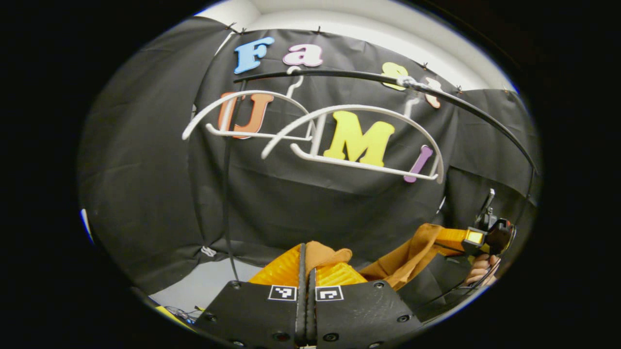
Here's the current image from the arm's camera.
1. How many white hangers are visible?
There are two white hangers visible.
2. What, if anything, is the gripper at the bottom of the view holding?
Orange-brown fabric
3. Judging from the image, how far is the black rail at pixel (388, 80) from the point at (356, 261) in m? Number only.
1.215
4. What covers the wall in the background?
The wall is covered with a black, fabric-like sheet.
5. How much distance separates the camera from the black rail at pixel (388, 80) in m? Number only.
0.177
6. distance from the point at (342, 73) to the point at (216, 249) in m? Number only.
1.391
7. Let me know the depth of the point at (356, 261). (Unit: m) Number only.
0.971
